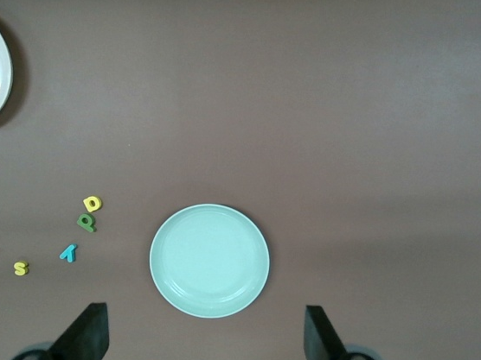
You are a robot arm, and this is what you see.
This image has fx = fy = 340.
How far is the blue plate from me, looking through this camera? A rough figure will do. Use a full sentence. The estimated depth of the blue plate from the camera is 0.57m.
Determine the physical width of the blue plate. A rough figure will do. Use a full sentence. The estimated width of the blue plate is 0.20m.
